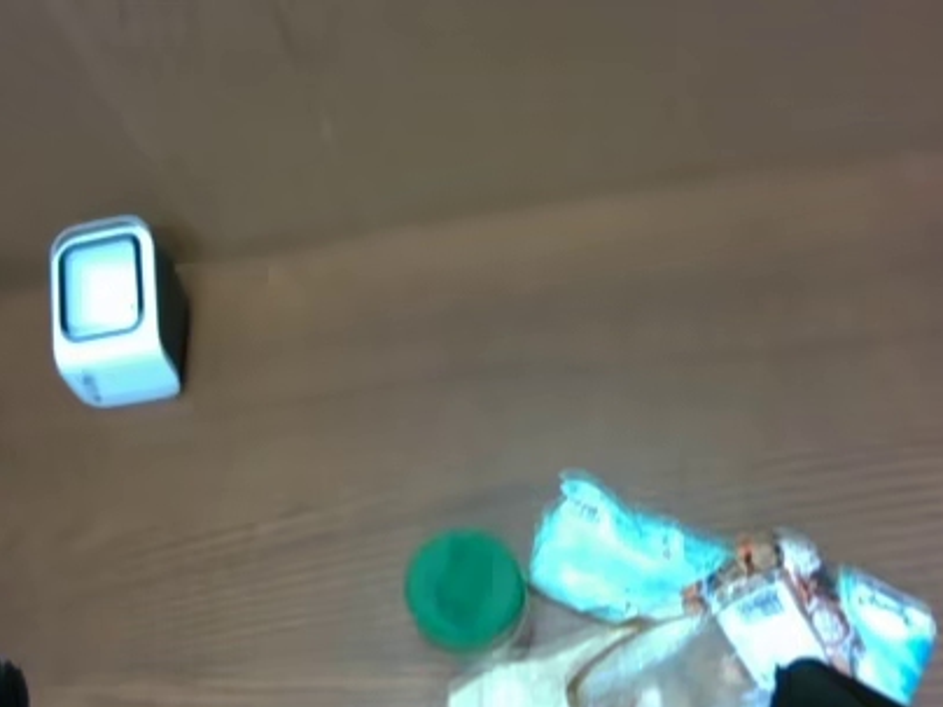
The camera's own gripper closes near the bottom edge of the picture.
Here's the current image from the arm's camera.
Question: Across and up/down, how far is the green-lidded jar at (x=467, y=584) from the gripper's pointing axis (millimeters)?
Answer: Right by 29 mm, down by 183 mm

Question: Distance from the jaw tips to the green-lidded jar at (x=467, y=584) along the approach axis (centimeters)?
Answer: Roughly 26.6 cm

